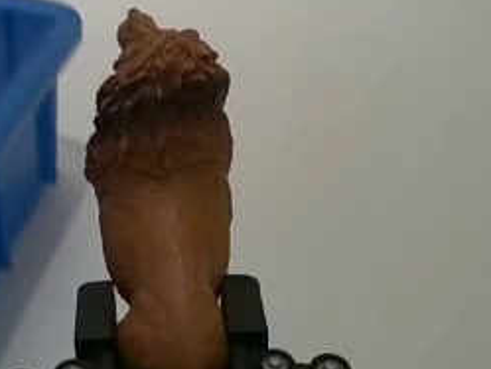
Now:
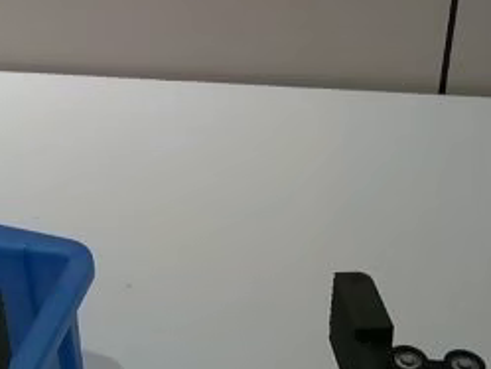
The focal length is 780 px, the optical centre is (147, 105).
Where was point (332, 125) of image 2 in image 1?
out of view
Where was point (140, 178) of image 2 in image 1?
out of view
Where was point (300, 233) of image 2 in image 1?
[284, 47]
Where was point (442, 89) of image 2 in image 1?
out of view
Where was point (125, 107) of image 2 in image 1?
out of view
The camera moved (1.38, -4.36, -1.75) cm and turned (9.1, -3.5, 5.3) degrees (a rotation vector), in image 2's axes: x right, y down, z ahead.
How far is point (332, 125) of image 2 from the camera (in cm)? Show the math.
Match in image 1: out of view, so can't triangulate
Depth ≈ 51.1 cm
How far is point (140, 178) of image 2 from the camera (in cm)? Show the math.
Match in image 1: out of view, so can't triangulate
Depth ≈ 47.5 cm
